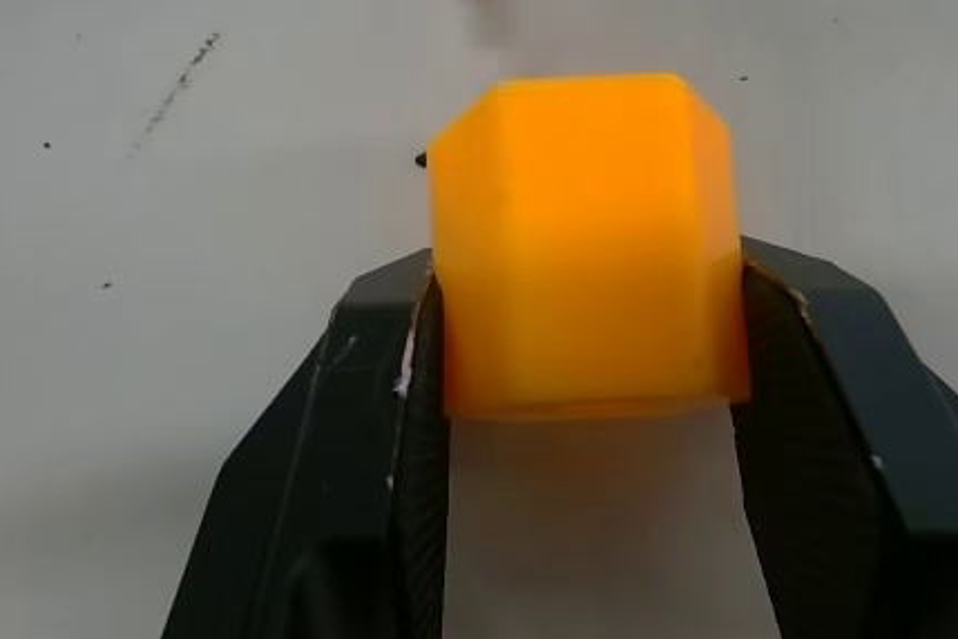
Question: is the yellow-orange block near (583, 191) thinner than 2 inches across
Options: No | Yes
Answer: Yes

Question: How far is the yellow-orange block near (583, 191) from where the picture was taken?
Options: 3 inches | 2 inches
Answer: 3 inches

